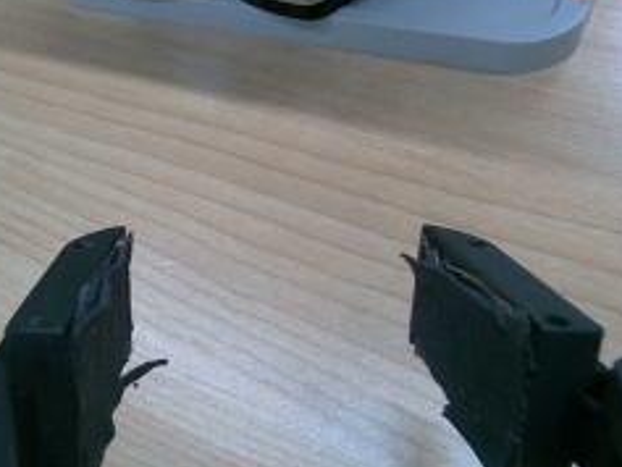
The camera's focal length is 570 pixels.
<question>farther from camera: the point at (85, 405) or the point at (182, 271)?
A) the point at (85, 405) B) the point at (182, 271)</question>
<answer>B</answer>
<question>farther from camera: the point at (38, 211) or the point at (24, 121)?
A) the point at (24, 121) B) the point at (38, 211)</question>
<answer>A</answer>
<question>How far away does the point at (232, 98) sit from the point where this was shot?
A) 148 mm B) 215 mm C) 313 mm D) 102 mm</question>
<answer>B</answer>
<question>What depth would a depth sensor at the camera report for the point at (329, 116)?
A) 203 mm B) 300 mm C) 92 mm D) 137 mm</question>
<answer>A</answer>
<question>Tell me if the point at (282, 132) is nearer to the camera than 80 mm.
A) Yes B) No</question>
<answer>B</answer>
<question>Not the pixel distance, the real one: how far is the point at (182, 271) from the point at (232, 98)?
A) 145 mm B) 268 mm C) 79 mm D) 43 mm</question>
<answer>C</answer>
